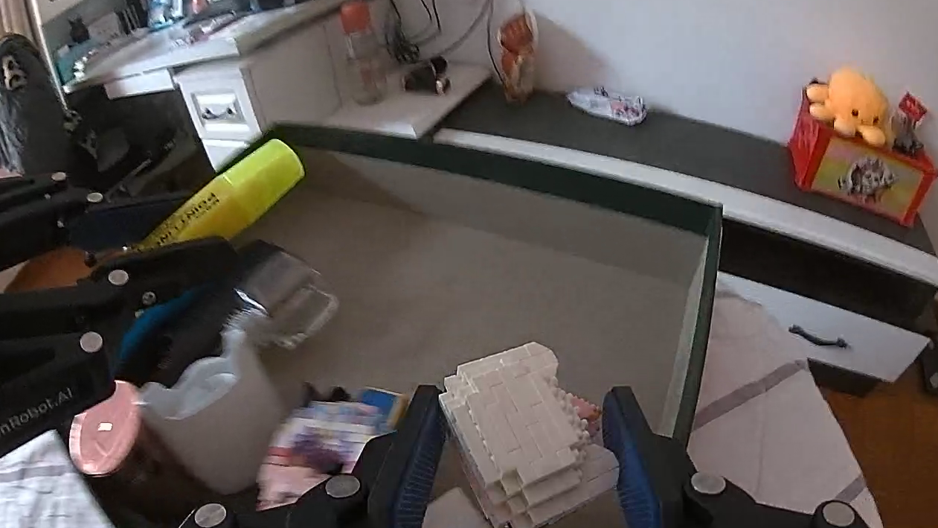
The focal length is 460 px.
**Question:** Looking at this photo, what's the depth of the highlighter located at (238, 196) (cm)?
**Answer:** ~14 cm

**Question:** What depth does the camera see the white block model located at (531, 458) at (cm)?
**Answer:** ~9 cm

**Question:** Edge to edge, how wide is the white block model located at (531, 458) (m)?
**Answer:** ~0.03 m

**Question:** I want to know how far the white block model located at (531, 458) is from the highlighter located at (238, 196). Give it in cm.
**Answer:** ~13 cm

